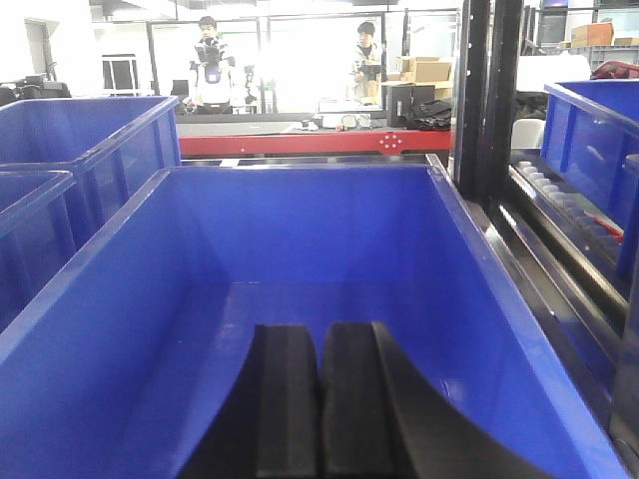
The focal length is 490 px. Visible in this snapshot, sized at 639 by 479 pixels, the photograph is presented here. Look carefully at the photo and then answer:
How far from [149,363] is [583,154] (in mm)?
798

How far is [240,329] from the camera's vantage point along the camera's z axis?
57.9 centimetres

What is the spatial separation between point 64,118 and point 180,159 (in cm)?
26.1

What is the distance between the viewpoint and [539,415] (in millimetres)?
281

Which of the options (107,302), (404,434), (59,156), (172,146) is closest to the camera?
(404,434)

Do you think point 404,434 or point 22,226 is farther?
point 22,226

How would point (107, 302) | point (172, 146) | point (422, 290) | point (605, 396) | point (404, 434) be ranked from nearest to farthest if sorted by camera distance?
point (404, 434)
point (107, 302)
point (605, 396)
point (422, 290)
point (172, 146)

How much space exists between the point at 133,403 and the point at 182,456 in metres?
0.083

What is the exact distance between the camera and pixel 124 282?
0.468m

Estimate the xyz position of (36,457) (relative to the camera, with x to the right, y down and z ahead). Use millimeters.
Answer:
(-187, 155, 328)

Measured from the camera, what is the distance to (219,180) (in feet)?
2.032

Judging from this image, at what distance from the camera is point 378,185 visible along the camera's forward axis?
0.618m

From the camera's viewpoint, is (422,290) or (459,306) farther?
(422,290)

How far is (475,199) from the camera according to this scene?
3.096 feet

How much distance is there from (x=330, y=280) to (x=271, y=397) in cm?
58.1

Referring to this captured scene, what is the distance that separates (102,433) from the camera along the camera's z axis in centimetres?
41.4

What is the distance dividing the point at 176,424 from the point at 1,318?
0.208 metres

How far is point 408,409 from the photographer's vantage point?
0.081 m

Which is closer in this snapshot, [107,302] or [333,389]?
[333,389]

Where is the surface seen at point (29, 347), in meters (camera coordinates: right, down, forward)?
(-0.192, 0.082, 0.329)

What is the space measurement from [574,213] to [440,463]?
89.5 centimetres

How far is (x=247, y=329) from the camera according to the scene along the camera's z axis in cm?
57.7

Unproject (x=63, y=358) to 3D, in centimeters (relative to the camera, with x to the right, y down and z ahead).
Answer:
(-18.9, 10.0, 36.6)
